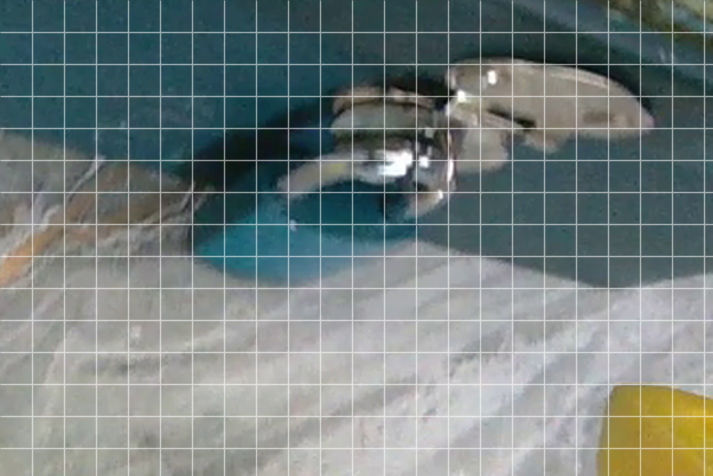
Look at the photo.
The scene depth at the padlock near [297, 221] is 106 millimeters.
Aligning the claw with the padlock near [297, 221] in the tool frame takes 1 millimeter right and 14 millimeters up.
